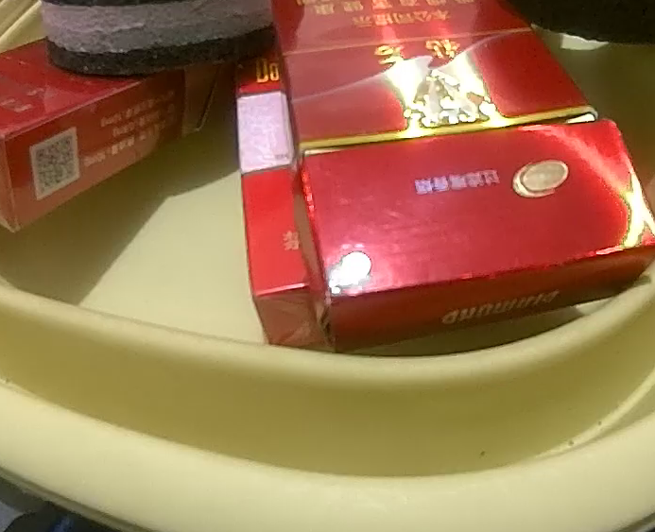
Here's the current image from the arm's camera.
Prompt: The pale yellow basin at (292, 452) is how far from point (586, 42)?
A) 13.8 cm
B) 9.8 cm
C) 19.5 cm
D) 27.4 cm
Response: A)

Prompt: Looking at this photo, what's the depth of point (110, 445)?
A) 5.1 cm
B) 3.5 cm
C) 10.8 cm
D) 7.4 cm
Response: D)

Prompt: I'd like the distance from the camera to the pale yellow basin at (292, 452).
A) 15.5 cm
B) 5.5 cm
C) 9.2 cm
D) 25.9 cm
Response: C)

